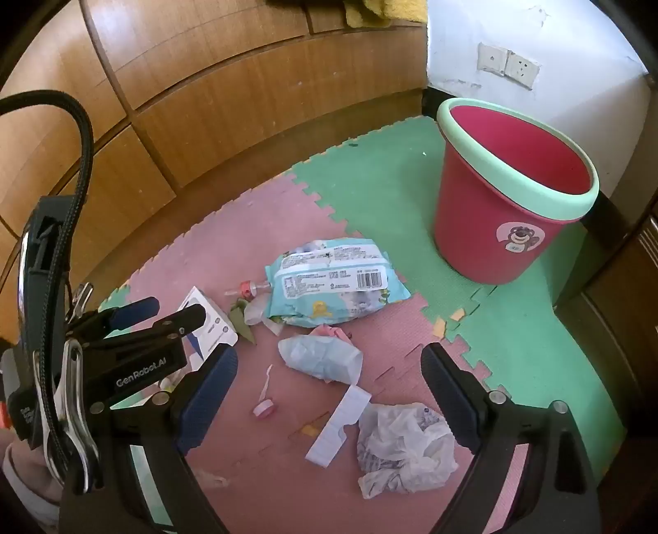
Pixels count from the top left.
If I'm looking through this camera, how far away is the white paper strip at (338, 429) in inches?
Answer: 10.0
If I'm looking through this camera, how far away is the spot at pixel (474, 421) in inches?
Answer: 2.4
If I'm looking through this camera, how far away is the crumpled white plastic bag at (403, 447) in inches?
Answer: 9.9
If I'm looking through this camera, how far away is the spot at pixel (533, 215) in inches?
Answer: 7.6
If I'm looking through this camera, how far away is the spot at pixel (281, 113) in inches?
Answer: 17.6
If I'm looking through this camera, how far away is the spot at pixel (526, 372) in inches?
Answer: 11.4
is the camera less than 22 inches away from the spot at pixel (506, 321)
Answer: yes
